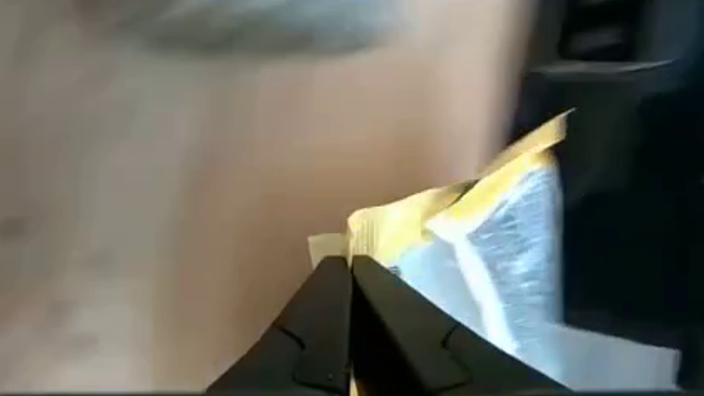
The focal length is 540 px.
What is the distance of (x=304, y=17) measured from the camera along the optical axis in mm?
133

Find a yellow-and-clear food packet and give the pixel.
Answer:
(498, 265)

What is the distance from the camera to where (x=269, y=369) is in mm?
62

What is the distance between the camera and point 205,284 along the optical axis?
0.123m

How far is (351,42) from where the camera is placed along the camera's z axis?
0.148 metres

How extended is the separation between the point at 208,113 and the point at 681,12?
0.171 m

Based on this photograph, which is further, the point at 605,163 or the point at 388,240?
the point at 605,163

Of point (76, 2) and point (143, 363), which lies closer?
point (76, 2)

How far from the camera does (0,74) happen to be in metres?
0.083

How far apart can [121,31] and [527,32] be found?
0.170 metres

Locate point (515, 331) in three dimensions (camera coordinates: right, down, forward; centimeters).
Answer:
(4.6, 3.8, 16.3)

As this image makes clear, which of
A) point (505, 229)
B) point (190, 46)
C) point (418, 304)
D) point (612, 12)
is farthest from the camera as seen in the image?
point (612, 12)

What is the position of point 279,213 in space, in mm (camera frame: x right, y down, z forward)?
(-19, 4, 137)

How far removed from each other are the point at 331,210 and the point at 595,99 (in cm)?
11.9

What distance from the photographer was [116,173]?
102 millimetres

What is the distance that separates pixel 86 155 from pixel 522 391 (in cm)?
8.2

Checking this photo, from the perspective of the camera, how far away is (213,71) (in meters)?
0.115

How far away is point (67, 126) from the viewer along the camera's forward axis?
93 mm
